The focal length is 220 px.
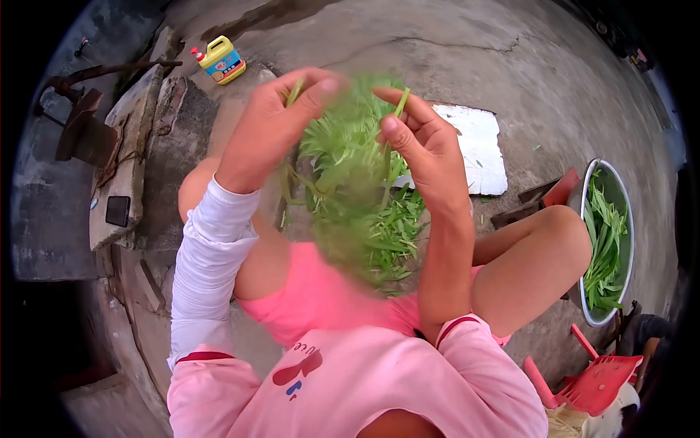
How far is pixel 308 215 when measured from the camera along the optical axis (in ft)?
2.264

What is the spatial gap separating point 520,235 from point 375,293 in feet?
1.519

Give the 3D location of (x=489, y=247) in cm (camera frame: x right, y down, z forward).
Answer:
(23.8, 4.6, 33.0)

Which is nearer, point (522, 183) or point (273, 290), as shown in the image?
point (273, 290)

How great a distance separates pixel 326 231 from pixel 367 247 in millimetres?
133

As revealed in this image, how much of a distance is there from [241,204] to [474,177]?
67.6cm

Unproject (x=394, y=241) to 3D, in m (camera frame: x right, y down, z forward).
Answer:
(0.122, 0.059, 0.623)

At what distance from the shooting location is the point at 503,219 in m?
0.554

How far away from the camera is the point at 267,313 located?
29.9 centimetres

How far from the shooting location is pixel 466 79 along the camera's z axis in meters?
0.671

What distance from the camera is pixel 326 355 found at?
0.764ft

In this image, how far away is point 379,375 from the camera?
0.198m

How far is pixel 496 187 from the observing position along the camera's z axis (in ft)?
2.022

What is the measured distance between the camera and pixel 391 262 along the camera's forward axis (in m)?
0.628

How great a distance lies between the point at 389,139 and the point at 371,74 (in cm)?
58.3

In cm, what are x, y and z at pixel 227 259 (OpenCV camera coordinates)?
(-12.2, 3.9, 19.3)

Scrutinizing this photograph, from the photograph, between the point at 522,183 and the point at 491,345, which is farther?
the point at 522,183

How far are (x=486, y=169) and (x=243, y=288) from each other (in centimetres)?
74.3

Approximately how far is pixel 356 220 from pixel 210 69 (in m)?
0.786

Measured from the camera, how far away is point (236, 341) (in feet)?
1.991

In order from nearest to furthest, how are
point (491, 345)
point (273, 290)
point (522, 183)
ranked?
1. point (491, 345)
2. point (273, 290)
3. point (522, 183)

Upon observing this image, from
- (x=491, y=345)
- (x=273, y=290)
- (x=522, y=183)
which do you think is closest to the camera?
(x=491, y=345)
